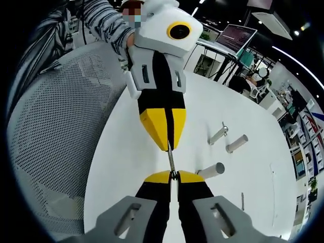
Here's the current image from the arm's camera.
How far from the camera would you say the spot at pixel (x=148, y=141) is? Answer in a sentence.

That's 20.6 cm.

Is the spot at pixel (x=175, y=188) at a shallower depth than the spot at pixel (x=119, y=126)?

yes

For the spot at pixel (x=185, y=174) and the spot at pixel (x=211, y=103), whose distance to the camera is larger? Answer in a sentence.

That's the spot at pixel (x=211, y=103).

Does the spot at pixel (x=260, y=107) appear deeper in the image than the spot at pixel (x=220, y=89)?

yes

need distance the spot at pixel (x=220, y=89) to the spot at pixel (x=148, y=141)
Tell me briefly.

~43.5 cm

